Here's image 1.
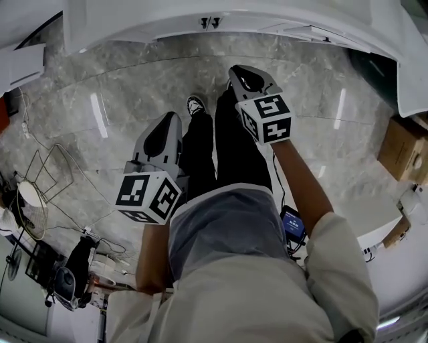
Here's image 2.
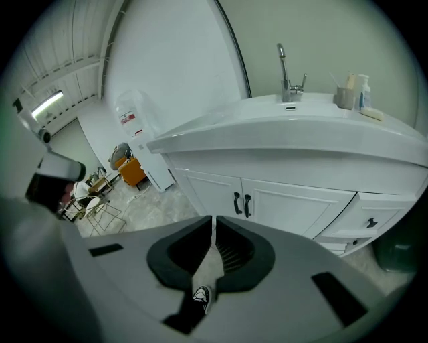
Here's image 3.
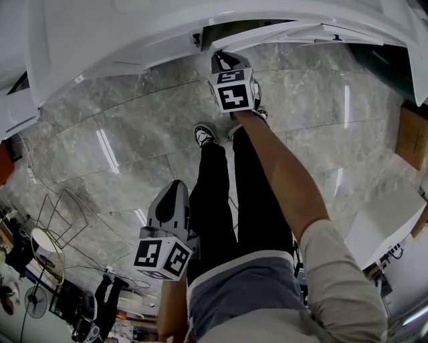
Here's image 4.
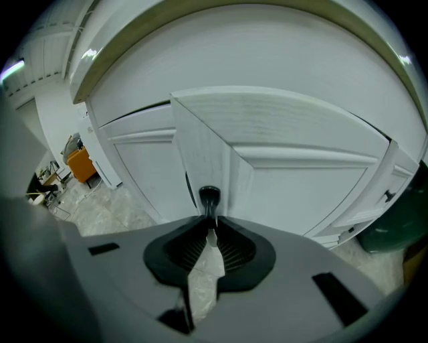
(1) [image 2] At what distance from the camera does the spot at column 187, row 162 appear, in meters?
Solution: 0.340 meters
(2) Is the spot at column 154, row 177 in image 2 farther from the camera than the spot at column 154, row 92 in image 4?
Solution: yes
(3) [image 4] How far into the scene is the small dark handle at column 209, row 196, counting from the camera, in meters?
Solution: 0.100 meters
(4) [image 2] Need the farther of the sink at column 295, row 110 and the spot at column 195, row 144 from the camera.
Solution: the sink at column 295, row 110
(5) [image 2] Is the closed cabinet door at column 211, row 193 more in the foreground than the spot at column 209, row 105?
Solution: yes
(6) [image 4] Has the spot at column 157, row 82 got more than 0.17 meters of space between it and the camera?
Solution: no
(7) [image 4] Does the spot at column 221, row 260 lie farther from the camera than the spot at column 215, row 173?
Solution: yes
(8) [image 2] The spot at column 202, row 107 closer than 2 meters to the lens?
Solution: yes
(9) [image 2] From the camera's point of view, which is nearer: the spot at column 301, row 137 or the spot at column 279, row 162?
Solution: the spot at column 301, row 137
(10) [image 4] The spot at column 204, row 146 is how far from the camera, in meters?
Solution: 0.085 meters
